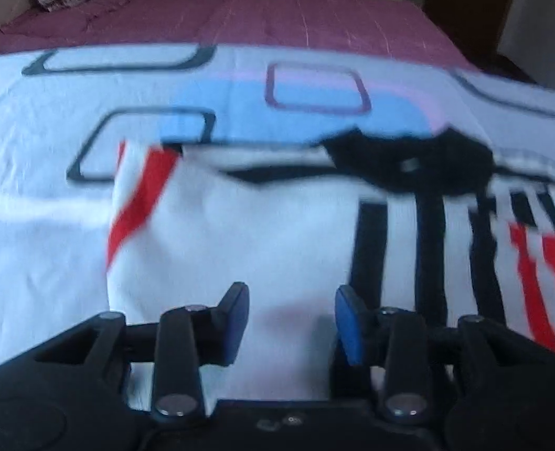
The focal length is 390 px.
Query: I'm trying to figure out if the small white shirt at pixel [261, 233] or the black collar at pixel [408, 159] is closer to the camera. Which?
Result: the small white shirt
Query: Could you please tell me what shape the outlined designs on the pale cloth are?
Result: They are rectangles with rounded corners.
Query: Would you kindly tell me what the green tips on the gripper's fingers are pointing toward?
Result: The tips are blue, not green; they point toward the garment.
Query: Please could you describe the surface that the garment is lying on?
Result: It is lying on a surface covered with a pale, patterned cloth.
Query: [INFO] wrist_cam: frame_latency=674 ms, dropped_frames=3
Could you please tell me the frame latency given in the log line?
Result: 674 ms
